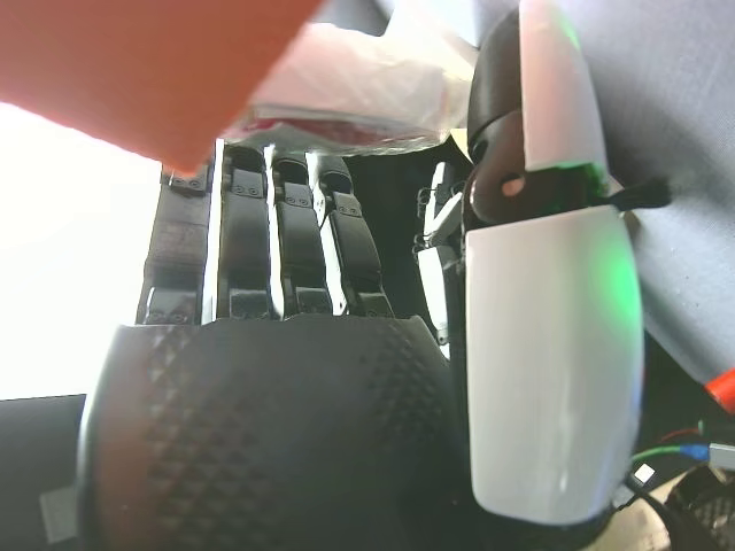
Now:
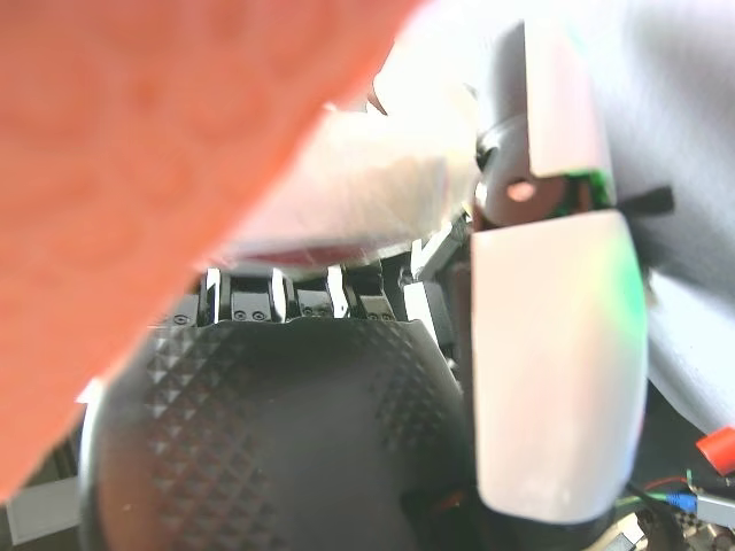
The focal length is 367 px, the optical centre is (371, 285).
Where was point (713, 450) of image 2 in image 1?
[724, 391]
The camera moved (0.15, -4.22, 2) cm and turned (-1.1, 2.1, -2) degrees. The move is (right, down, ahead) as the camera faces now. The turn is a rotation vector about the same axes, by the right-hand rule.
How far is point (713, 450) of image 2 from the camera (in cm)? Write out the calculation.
Same point in image 1: (724, 391)
Lens distortion: too large to triangulate
Depth by eye ≈ 29.5 cm
